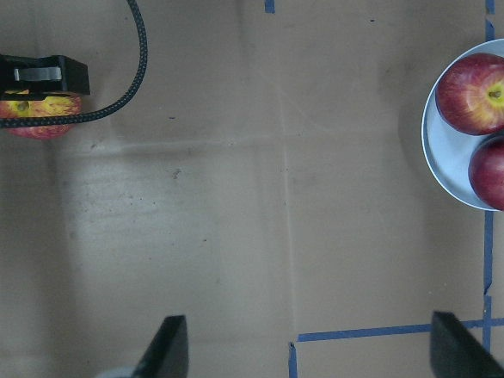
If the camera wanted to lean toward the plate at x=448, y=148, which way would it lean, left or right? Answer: Right
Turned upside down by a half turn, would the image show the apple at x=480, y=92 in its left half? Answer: Yes
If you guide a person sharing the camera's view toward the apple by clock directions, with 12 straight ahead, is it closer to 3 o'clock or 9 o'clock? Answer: 3 o'clock
